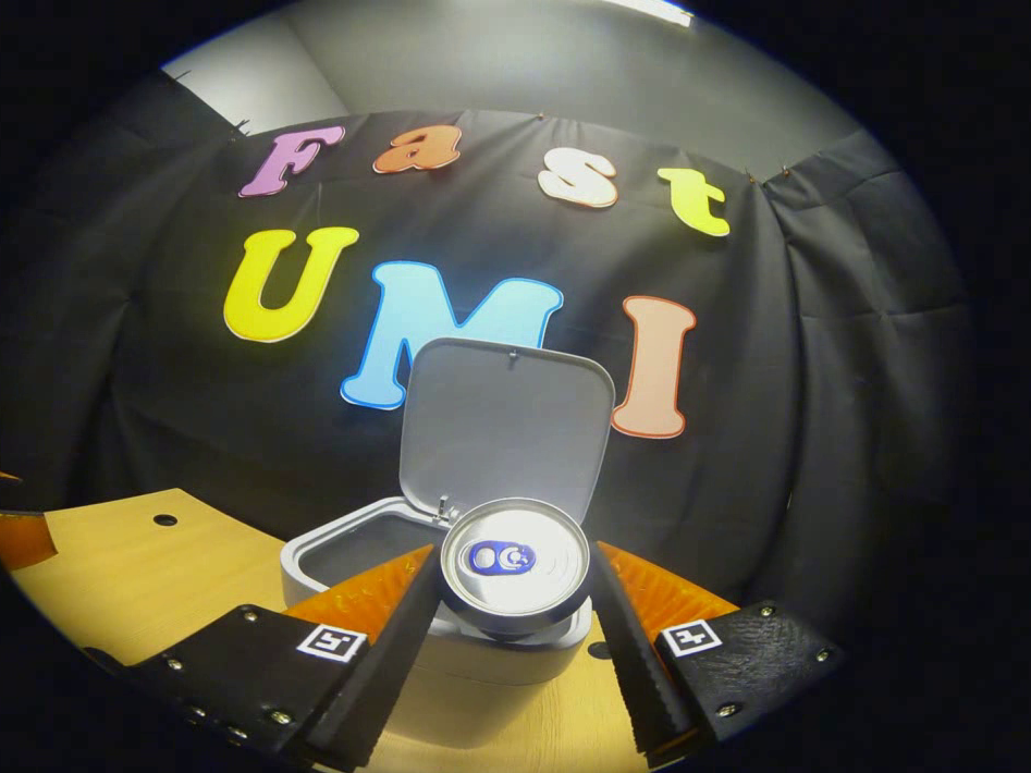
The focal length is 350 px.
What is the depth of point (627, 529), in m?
0.580
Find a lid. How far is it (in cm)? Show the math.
Position in the image: (506, 409)
Edges: (404, 419), (605, 446)
Size in pixels = √((605 - 404)² + (446 - 419)²) = 203 px
True size ≈ 19.5 cm
Distance = focal length × true size / size in pixels = 350 × 19.5 / 203 = 33.6 cm
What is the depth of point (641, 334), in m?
0.607
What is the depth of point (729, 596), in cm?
54.6
